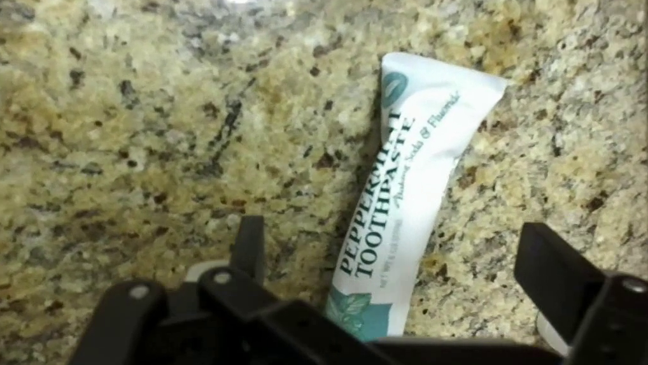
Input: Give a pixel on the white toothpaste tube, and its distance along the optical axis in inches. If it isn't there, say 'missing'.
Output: 410,179, 7.8 in
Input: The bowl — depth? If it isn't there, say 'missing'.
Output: missing
